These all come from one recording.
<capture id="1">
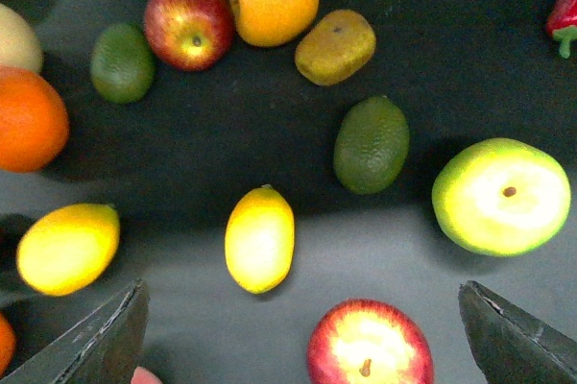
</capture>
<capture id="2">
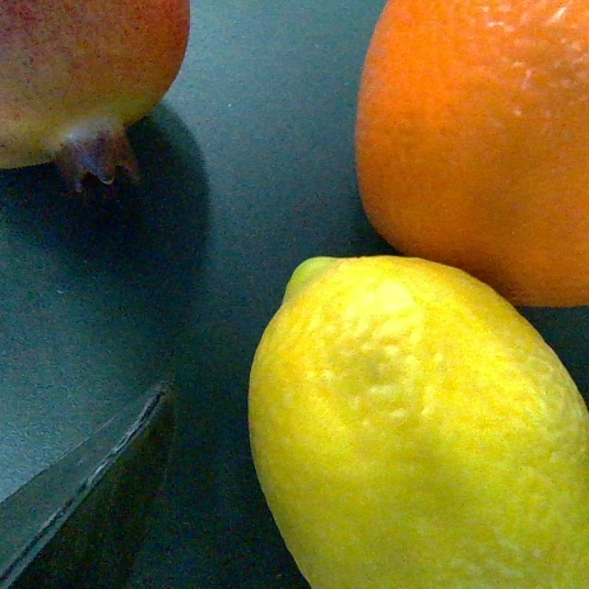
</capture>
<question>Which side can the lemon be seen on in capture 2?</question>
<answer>Right</answer>
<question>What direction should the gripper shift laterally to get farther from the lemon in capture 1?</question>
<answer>Right</answer>
